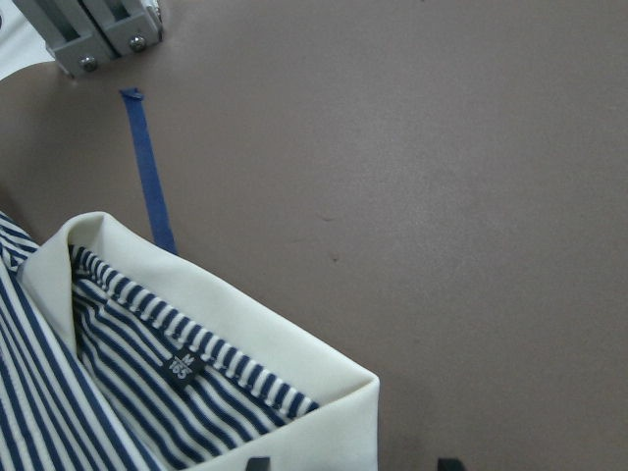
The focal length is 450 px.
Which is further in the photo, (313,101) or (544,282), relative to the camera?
(313,101)

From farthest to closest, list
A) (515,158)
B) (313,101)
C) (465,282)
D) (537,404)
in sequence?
(313,101)
(515,158)
(465,282)
(537,404)

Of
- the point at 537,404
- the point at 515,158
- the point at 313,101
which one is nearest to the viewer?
the point at 537,404

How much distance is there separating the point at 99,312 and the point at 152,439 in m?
0.06

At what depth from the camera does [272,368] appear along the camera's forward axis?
179 millimetres

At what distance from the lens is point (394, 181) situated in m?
0.22

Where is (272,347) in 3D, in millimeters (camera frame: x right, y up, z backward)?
(-17, -46, -182)

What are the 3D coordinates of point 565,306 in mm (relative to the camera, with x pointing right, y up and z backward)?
(100, -29, -180)

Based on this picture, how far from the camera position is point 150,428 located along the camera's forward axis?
0.18m

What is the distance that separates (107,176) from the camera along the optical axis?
9.93 inches

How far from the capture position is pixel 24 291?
20.7cm

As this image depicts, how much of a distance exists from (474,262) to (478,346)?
3.6 cm

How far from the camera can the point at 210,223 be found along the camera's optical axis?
22.7 centimetres

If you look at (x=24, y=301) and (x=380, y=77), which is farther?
(x=380, y=77)

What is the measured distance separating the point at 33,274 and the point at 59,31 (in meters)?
0.15

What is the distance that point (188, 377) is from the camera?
0.19 metres

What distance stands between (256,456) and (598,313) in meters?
0.14

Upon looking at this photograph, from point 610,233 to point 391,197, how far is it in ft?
0.31

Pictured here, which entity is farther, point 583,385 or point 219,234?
point 219,234

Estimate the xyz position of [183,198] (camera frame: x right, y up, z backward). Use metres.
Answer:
(-0.069, 0.018, -0.237)

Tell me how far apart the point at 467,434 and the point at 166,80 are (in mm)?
250

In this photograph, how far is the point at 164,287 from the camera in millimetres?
202

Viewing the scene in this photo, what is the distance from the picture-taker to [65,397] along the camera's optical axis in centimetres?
17.9
